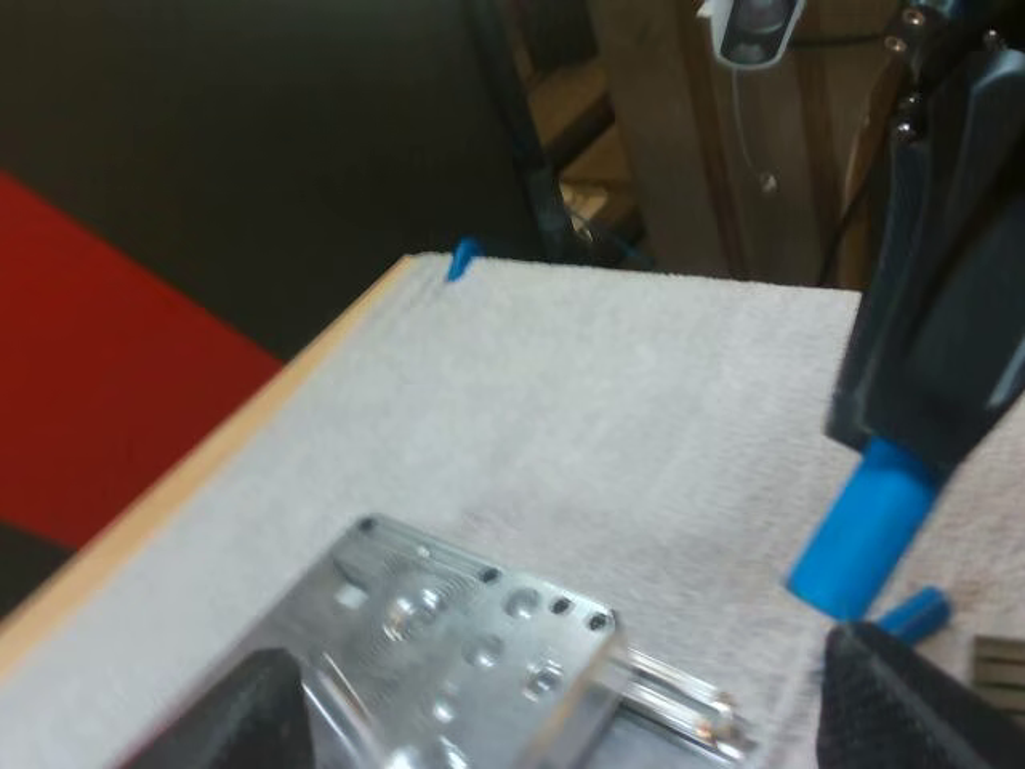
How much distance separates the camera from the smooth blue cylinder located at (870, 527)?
In camera coordinates, the smooth blue cylinder located at (870, 527) has a depth of 20.3 centimeters.
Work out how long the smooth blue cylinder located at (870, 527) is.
The actual length of the smooth blue cylinder located at (870, 527) is close to 3.8 centimeters.
